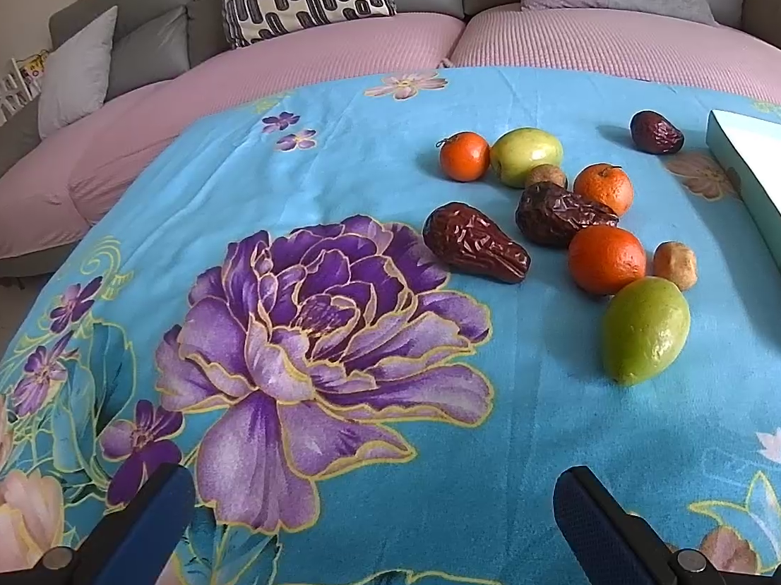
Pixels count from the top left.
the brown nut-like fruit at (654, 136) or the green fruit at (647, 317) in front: The green fruit.
